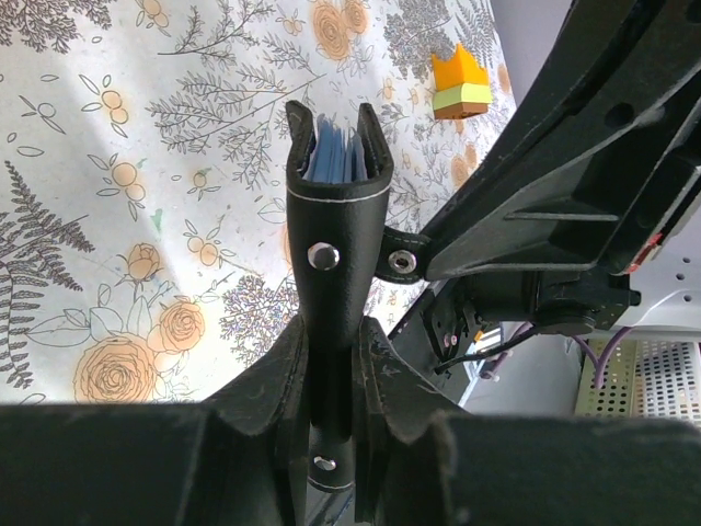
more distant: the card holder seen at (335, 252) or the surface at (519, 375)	the surface at (519, 375)
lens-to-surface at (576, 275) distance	401 millimeters
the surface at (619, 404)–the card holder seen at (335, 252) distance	805 millimeters
